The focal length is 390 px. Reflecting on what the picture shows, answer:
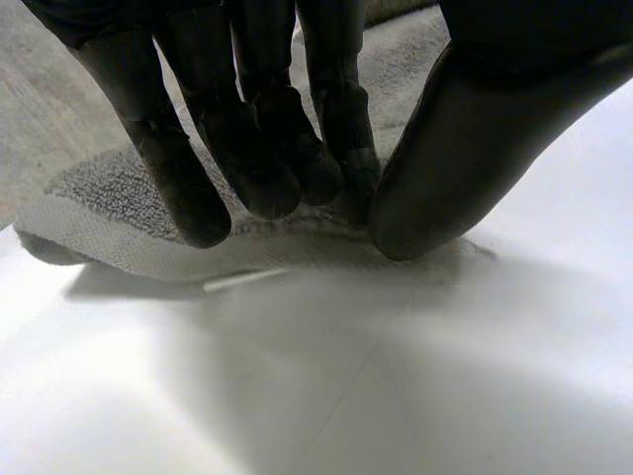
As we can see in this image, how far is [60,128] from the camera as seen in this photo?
501 mm

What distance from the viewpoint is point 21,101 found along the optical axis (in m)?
0.469

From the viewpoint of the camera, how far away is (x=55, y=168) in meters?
0.503

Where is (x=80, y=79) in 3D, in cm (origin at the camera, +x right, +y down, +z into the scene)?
(-31.3, -21.3, 50.8)

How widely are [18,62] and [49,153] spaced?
0.108 m

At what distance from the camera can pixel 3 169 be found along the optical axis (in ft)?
1.528

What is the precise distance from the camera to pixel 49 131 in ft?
1.616

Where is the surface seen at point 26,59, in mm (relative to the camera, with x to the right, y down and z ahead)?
(-353, -219, 466)

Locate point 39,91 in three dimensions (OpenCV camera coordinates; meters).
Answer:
(-0.347, -0.186, 0.479)

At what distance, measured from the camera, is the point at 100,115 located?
0.531 meters

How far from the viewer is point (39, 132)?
485mm

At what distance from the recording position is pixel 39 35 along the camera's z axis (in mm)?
472

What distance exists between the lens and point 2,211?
47.1 centimetres
